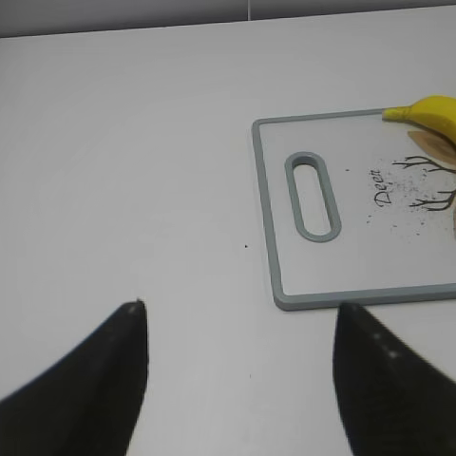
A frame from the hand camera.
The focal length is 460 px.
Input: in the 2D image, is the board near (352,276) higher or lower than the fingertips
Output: higher
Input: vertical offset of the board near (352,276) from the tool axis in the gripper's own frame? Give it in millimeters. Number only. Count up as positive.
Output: -108
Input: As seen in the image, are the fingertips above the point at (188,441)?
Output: yes
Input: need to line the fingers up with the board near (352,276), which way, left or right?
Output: right
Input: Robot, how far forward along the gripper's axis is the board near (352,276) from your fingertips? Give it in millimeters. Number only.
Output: 237
